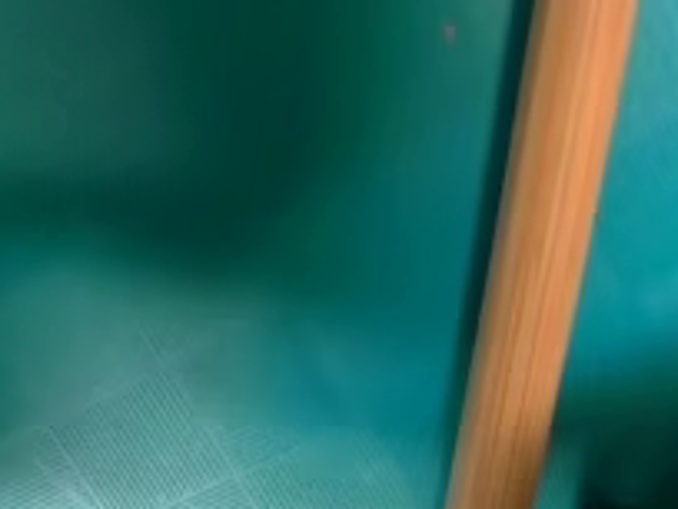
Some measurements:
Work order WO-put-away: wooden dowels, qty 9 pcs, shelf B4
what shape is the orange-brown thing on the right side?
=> It's a long, straight bar, slightly tilted.
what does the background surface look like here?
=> It's a blurry teal-green surface with a fine pale line pattern at the lower left.
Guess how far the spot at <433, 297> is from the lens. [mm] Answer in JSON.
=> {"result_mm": 95}
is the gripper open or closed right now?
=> Can't tell, no gripper visible
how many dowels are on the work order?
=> The work order lists 9 pcs of wooden dowels.
